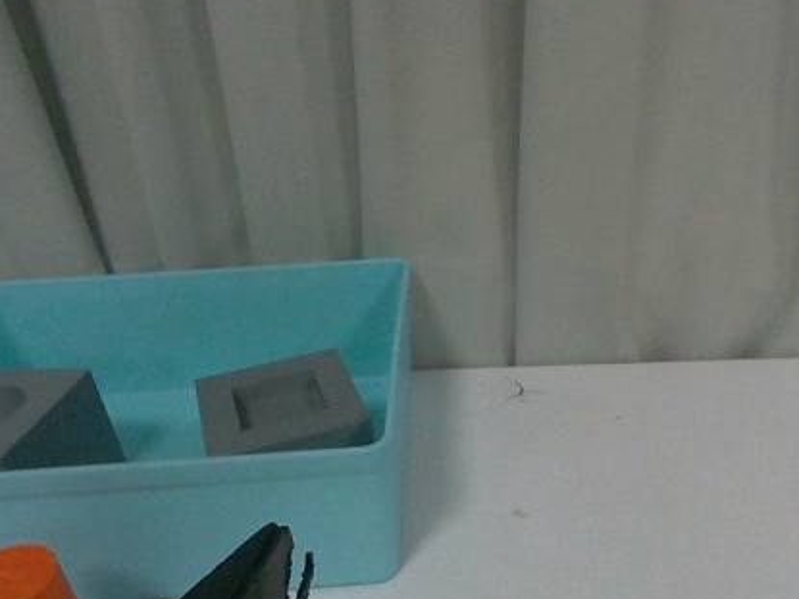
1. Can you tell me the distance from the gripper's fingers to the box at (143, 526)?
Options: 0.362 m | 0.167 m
0.362 m
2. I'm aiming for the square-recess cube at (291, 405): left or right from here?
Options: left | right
left
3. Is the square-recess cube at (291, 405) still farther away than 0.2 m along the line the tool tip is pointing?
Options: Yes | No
Yes
